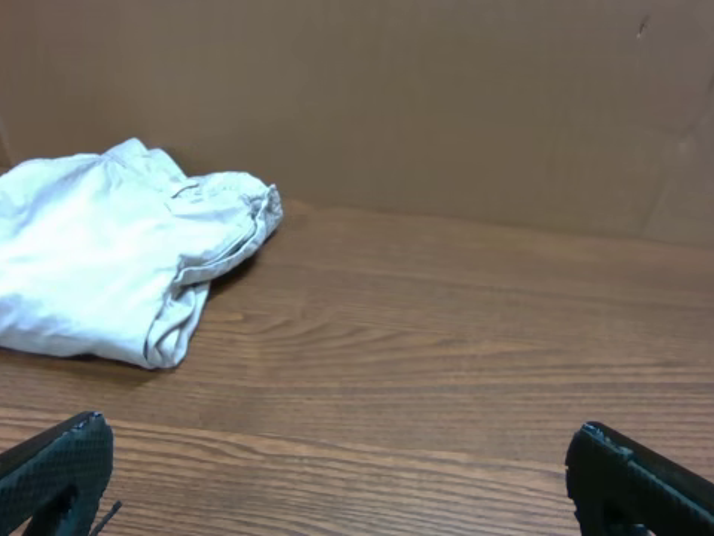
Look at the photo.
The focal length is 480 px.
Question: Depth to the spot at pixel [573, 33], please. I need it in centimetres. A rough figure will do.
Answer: 50

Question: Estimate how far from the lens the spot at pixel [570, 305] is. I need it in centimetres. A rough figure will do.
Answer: 47

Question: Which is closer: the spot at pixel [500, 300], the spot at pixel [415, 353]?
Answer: spot at pixel [415, 353]

